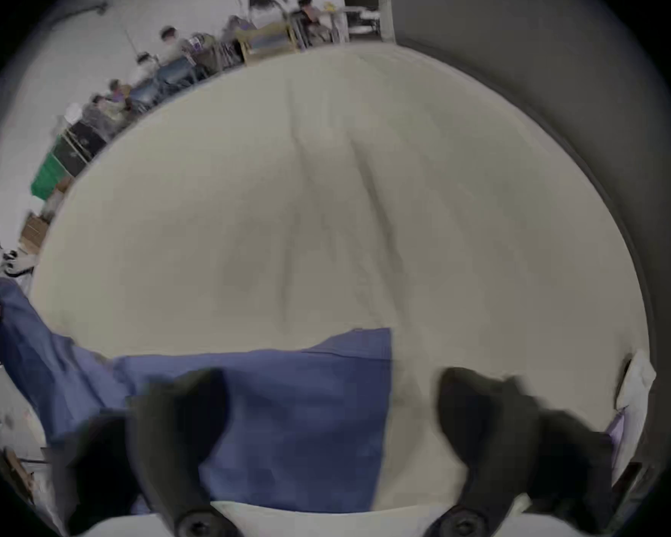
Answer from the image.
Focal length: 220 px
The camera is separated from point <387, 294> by 13 cm.
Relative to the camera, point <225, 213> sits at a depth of 17 cm.
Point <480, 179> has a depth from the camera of 17 cm.
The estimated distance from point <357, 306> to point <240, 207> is 13 cm.
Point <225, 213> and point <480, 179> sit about 24 cm from each other.
